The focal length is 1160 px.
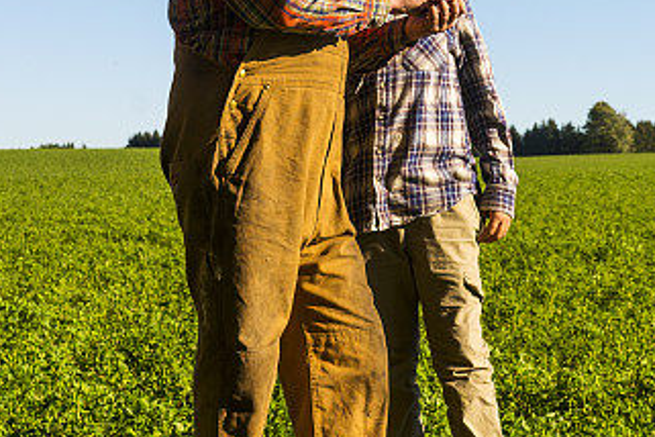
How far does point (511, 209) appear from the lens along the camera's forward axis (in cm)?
489

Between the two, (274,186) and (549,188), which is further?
(549,188)

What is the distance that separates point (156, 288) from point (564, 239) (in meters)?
6.55

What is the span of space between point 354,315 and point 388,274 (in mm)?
530

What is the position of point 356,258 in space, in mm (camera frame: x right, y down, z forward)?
(105, 141, 4160)

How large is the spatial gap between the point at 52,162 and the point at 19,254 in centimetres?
4892

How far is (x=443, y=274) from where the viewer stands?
4.49m

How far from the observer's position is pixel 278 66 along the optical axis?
373cm

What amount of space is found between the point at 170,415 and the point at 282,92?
2647 mm

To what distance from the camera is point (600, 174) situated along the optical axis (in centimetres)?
4231

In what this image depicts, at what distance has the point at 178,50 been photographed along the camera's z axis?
3.90 metres

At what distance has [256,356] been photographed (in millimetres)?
3876

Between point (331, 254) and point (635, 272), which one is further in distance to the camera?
point (635, 272)

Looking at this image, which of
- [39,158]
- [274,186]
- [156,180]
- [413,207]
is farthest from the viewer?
[39,158]

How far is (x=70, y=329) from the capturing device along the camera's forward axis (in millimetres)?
9071

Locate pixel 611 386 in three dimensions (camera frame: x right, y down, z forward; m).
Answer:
(1.73, 1.03, 6.98)

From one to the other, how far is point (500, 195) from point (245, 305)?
141cm

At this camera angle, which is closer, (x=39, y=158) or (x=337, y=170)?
(x=337, y=170)

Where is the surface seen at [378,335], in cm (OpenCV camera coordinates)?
(19, 42, 417)

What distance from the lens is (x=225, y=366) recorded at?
3.91 meters

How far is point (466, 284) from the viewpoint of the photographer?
14.9ft

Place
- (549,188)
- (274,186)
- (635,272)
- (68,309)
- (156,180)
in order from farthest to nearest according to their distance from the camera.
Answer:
(156,180) → (549,188) → (635,272) → (68,309) → (274,186)

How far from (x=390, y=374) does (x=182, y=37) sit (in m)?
1.69
